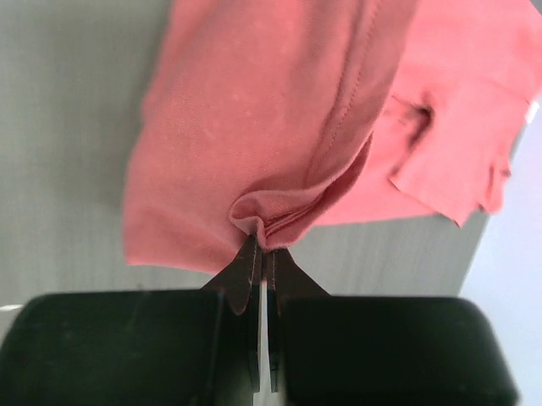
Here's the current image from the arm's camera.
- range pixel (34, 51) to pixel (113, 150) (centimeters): 5.4
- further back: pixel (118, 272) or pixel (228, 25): pixel (118, 272)
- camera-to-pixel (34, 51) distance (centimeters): 14.3
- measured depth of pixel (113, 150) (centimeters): 17.6
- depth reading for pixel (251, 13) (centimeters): 17.2
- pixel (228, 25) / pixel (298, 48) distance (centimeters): 3.9
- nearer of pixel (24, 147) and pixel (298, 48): pixel (24, 147)
